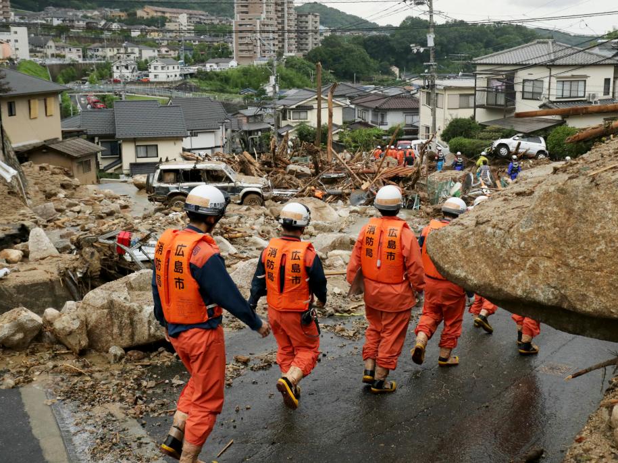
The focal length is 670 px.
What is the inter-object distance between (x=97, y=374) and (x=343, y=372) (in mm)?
2540

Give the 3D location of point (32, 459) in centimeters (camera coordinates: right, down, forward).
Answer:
(-213, 176, 527)

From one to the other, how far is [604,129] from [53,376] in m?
6.24

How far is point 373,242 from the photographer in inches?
266

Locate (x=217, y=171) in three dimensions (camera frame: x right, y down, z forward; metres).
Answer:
(-3.09, -2.02, 22.85)

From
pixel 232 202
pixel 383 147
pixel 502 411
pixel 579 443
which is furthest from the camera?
pixel 383 147

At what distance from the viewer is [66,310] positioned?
8.06m

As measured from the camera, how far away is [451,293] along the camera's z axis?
725cm

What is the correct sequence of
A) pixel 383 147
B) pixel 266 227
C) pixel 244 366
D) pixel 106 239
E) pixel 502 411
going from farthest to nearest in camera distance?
pixel 383 147 > pixel 266 227 > pixel 106 239 > pixel 244 366 > pixel 502 411

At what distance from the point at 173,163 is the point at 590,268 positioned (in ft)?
64.7

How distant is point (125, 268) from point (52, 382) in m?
4.03

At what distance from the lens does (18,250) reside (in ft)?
40.3

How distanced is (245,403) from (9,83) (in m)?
29.9

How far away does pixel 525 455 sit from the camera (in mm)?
5332

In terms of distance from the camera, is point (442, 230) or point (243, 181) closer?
point (442, 230)

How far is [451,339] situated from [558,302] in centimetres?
276

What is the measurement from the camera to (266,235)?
17046 mm

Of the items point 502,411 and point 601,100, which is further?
point 601,100

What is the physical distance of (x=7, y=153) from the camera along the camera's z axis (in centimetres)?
2399

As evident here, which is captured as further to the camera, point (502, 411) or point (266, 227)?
point (266, 227)

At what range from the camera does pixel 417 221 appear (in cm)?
1944

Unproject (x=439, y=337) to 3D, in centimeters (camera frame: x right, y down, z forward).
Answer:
(166, 135, 851)

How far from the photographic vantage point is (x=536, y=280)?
4.81 m
